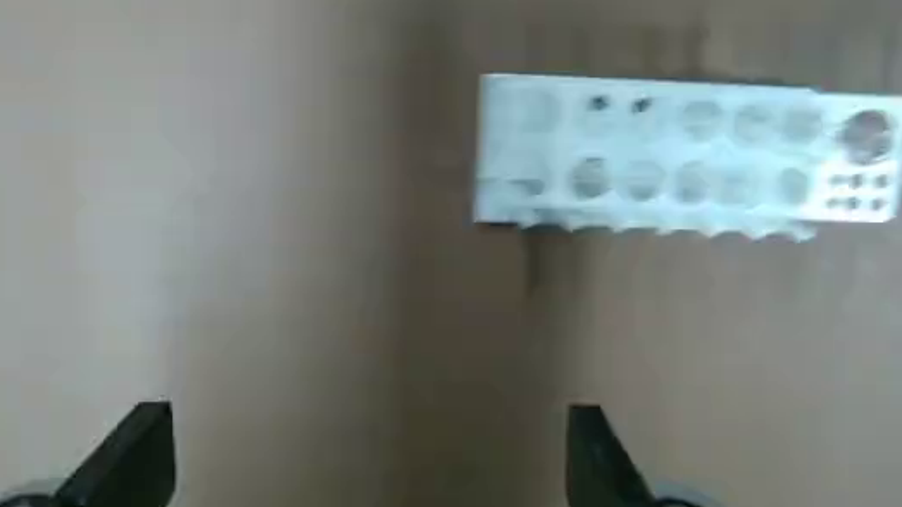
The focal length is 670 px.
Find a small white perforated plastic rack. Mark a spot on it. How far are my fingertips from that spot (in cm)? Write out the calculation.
Where the fingertips would meet: pixel (374, 414), depth ≈ 15.6 cm
Small white perforated plastic rack: pixel (620, 154), depth ≈ 36.2 cm
Ahead = object depth - fingertip depth = 36.2 - 15.6 = 20.6 cm
Right of the fingertips ≈ 12.2 cm
Down from the fingertips ≈ -7.4 cm
Straight-line distance = √(ahead² + right² + down²) = √(20.6² + 12.2² + (-7.4)²) = 25.1 cm
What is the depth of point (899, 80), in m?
0.450
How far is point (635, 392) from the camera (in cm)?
49.7
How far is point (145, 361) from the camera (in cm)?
49.2
